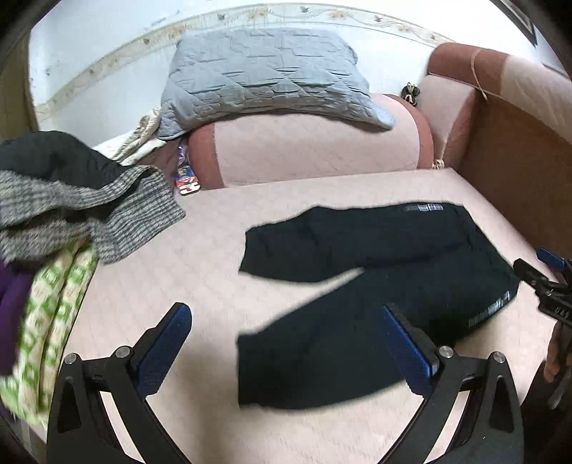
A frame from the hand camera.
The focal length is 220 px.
| the spot at pixel (248, 204) vs the spot at pixel (430, 127) nearer camera | the spot at pixel (248, 204) |
| the spot at pixel (422, 283) distance from lens | 29.9 centimeters |
| the spot at pixel (398, 67) depth estimate | 60.8 centimeters |
| the spot at pixel (280, 362) distance from lens | 23.7 centimeters |
| spatial distance the spot at pixel (398, 67) to the spot at pixel (270, 196) | 79.8 centimeters |
| range to the spot at pixel (380, 109) | 50.4 centimeters |
| the spot at pixel (248, 204) / the spot at pixel (280, 362) distance | 36.5 centimeters |
| 3D distance between the spot at pixel (380, 109) and the spot at pixel (422, 283) | 48.9 centimeters |
